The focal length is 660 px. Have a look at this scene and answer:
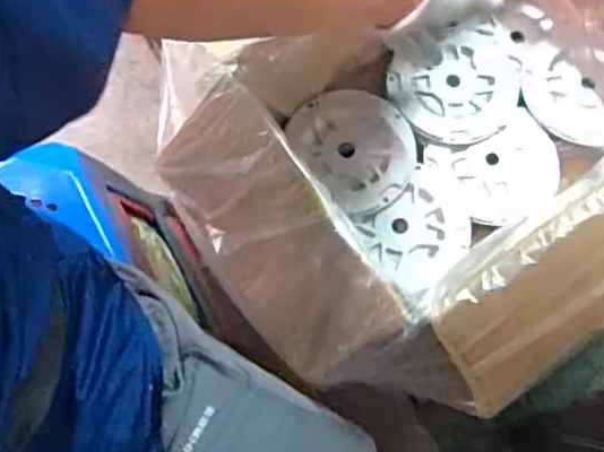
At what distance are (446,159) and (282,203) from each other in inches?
9.67

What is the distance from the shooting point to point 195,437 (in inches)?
19.10

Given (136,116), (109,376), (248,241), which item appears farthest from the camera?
(136,116)

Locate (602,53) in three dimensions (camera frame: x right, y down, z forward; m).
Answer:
(0.330, -0.190, 0.711)

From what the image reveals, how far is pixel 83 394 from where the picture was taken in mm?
472

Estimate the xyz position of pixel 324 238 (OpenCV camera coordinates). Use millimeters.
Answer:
(17, 9, 501)

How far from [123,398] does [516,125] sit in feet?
1.550

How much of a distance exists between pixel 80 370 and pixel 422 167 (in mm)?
383

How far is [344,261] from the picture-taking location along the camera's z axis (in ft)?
1.627

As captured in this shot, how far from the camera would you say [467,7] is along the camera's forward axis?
54.1 centimetres

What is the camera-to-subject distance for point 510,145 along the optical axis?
2.265 feet

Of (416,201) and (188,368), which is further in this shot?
(416,201)

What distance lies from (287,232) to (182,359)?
0.124 metres

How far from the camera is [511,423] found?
1.176m

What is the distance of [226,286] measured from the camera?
0.556 m

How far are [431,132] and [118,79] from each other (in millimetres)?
857

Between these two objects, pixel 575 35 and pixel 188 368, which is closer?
pixel 188 368

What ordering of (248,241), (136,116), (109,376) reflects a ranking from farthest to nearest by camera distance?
1. (136,116)
2. (248,241)
3. (109,376)

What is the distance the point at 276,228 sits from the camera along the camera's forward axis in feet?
1.702

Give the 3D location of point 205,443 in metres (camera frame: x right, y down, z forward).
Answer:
(-0.069, 0.156, 0.487)

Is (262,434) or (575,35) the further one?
(575,35)

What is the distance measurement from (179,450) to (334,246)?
18.1 centimetres

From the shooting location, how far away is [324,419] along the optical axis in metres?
0.527
